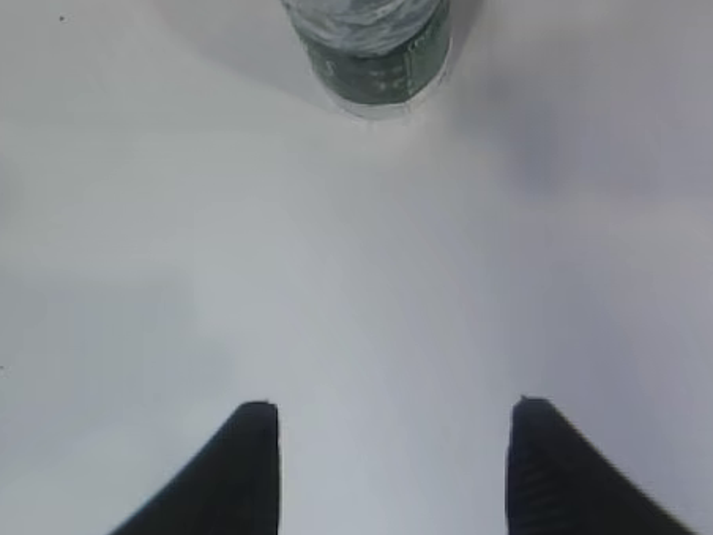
Point <235, 527> nearer to the lens than point <622, 381>?
1. Yes
2. No
1
Point <350, 101> nearer to the lens than point <434, 38>?
1. Yes
2. No
2
For this image, determine the depth of point <597, 204>.
1. 17 centimetres
2. 32 centimetres
2
